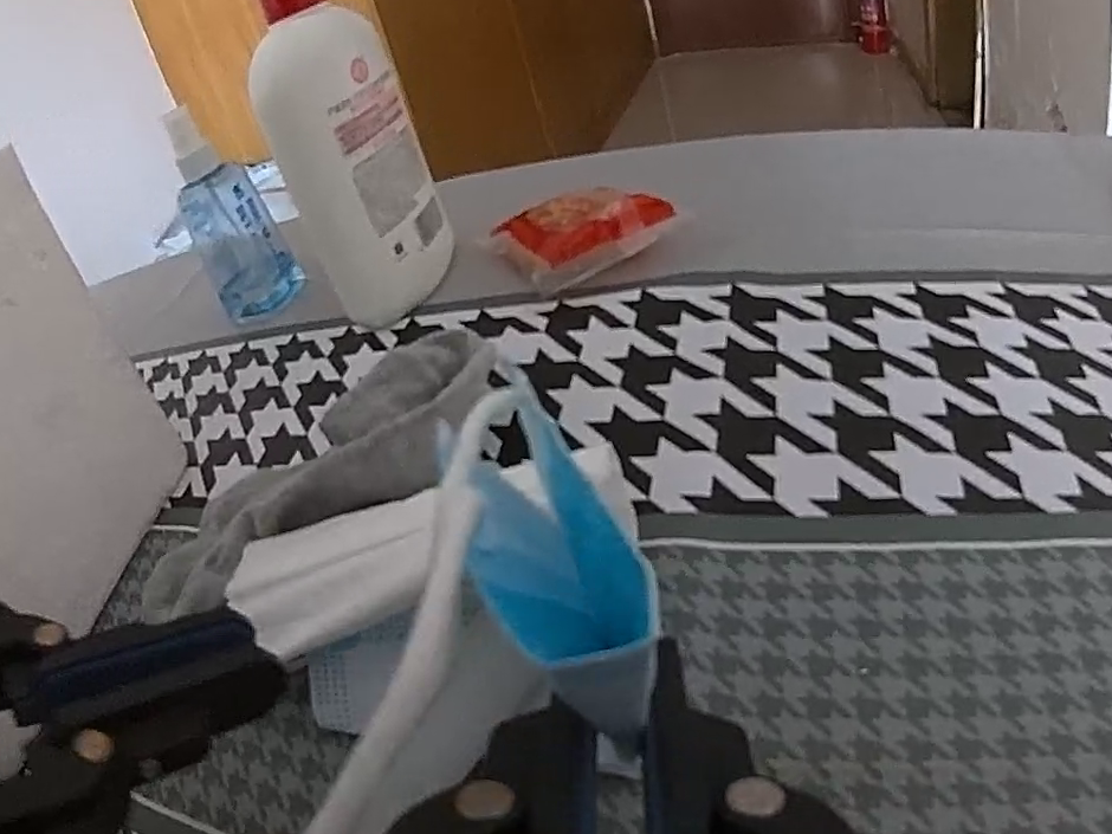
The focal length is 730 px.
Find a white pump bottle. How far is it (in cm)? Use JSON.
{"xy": [355, 163], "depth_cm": 26.4}
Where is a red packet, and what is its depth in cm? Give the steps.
Pixel: (586, 228)
Opposite edges: (511, 267), (655, 195)
Size in the image = √((655 − 511)² + (267 − 195)²) = 161 px
True size ≈ 6.9 cm
Depth = focal length × true size ÷ size in the image = 730 × 6.9 ÷ 161 = 31.3 cm
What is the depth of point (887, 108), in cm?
230.5
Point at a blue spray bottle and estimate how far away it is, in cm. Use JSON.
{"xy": [237, 234], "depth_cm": 33.1}
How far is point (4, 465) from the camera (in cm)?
18.1
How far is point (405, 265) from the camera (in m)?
0.30
